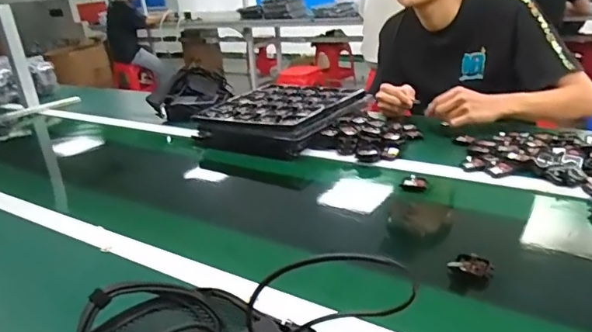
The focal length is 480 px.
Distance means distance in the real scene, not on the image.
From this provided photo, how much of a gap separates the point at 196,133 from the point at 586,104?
91.1cm

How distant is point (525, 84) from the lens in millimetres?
1142

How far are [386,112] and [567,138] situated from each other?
0.40m

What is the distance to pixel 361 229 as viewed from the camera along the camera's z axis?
1.55m

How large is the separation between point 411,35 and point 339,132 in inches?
19.37

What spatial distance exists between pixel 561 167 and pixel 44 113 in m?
1.50

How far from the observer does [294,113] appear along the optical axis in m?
1.08

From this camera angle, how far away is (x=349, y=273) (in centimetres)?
65.9

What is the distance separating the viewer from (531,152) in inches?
33.85

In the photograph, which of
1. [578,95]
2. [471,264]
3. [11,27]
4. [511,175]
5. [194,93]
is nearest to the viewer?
[471,264]

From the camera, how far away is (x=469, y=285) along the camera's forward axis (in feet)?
1.95

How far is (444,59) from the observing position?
1.32m

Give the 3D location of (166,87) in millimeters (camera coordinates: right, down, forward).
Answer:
(-381, -232, 1418)

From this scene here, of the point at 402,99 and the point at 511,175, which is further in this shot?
the point at 402,99

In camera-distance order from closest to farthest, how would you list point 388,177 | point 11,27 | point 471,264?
point 471,264, point 388,177, point 11,27

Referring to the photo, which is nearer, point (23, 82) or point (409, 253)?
point (409, 253)

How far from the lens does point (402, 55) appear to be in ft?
4.46

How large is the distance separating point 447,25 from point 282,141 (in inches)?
22.50

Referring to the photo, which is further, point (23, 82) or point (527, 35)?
point (23, 82)

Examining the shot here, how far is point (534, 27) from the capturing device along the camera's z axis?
3.626 ft

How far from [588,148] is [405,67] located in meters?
0.62

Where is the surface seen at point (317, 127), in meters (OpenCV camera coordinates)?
(0.046, -0.083, 1.035)

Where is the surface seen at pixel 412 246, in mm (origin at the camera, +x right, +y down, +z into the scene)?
(342, 235, 1404)
